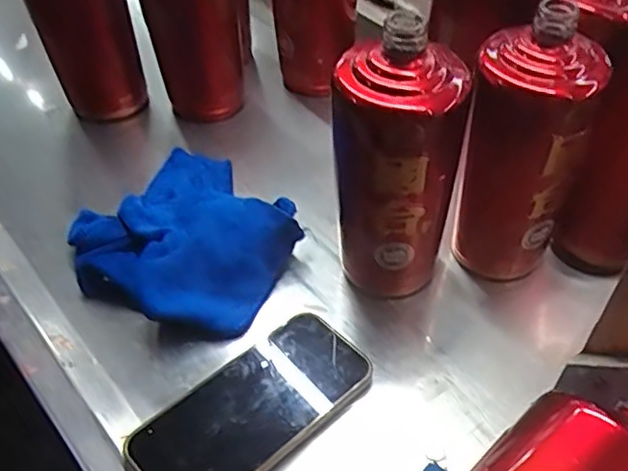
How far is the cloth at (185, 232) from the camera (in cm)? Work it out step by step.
Edges: (80, 212), (278, 282)
True size ≈ 16.9 cm
Size in pixels = √((278 − 80)² + (282 − 212)²) = 210 px
Focal length ≈ 610 px
Depth = focal length × true size / size in pixels = 610 × 16.9 / 210 = 49.1 cm
